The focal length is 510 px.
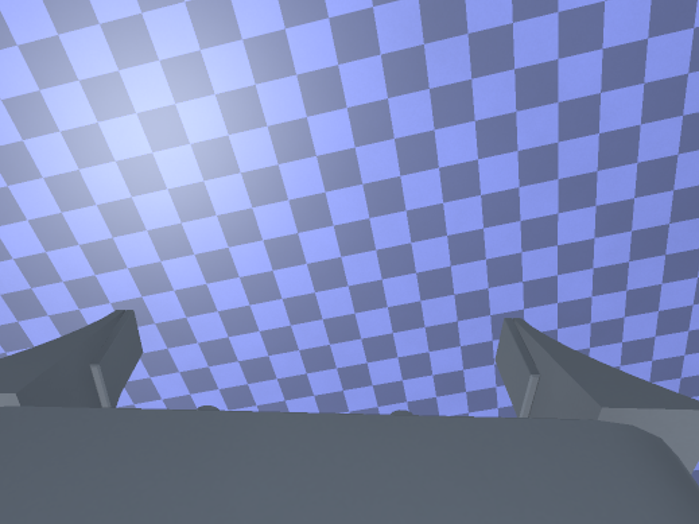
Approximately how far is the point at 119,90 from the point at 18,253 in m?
0.086

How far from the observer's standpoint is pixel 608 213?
209 millimetres

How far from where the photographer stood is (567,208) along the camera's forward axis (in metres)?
0.207

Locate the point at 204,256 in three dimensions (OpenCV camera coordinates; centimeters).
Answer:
(-6.1, -0.2, 21.1)

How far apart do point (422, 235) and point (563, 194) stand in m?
0.057

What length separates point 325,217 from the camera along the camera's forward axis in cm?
20.4

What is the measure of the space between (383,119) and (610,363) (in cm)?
16.5

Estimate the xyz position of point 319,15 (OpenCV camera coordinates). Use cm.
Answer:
(-1.0, -8.1, 16.8)

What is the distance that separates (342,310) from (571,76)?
12.7 centimetres

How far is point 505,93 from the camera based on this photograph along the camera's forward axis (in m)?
0.183

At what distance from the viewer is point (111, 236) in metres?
0.204

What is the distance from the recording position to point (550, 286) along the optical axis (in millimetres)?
225

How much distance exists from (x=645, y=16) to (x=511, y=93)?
0.156 feet

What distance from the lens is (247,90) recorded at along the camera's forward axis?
17.9 centimetres

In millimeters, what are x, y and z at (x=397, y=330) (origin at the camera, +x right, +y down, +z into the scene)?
(22, 32, 234)

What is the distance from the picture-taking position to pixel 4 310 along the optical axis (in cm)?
22.0

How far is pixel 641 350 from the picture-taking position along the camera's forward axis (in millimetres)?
246
